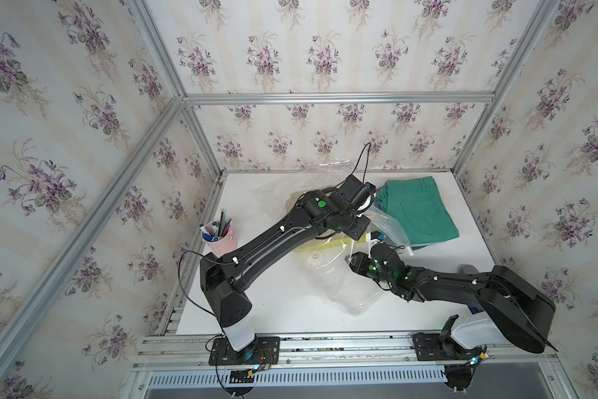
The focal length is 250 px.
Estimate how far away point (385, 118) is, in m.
1.07
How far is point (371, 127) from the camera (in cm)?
110.5
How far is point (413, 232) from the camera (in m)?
0.90
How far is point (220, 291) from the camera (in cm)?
40.6
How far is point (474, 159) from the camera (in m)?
1.16
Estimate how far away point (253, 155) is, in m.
1.20
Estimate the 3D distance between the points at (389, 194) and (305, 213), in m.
0.57
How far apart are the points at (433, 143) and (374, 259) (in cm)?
74.0
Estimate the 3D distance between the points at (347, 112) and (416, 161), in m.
0.44
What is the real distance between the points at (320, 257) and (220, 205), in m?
0.51
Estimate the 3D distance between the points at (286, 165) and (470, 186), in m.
0.89
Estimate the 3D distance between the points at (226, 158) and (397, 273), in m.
0.94
